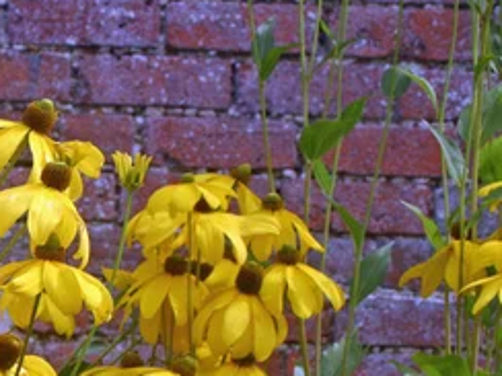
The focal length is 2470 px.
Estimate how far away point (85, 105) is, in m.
3.110
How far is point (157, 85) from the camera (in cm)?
311.6
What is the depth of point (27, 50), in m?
3.103
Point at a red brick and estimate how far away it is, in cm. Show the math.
Pixel: (155, 81)
Opposite edges: (81, 79), (231, 85)
Size in pixels = √((231 - 81)² + (85 - 79)²) = 150 px
Real size ≈ 19.0 cm
Distance = focal length × real size / size in pixels = 2470 × 19.0 / 150 = 312.9 cm
